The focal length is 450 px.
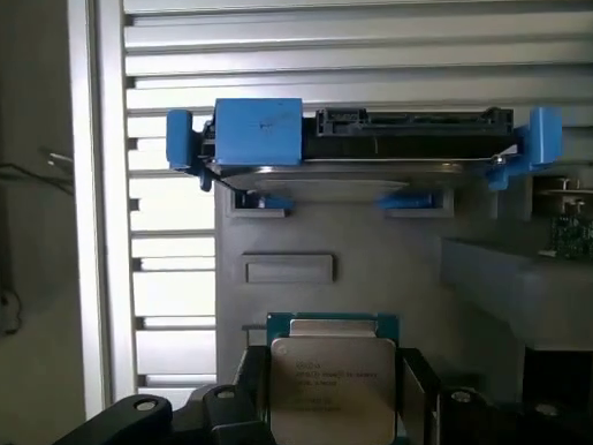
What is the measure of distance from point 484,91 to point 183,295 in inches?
9.26

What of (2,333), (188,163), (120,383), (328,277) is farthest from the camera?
(2,333)

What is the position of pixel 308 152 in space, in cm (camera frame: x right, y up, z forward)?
(0.4, 2.1, 13.9)

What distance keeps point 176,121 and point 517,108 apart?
9.47 inches

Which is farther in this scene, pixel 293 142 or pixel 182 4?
pixel 182 4

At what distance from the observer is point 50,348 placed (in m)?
1.136

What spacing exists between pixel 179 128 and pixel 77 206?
0.202 meters

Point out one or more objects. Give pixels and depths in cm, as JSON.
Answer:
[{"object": "cpu", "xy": [333, 383], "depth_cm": 14.2}, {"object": "green card", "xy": [590, 253], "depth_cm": 22.7}, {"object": "upright drive", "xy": [364, 145], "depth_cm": 13.9}, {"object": "grey fixture", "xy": [386, 273], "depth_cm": 28.7}]

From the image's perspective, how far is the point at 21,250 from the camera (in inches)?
44.57

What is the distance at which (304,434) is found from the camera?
141 mm

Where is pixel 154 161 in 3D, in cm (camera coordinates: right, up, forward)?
(-9.3, 4.0, 29.8)

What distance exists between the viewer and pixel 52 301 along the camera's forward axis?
1.132 meters

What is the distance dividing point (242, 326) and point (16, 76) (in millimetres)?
1128

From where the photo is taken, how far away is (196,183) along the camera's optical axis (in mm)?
297

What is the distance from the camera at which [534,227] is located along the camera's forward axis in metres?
0.270

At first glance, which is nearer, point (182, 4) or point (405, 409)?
point (405, 409)

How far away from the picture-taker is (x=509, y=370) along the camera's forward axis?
0.284 m

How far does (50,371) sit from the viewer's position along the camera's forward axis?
1139 mm
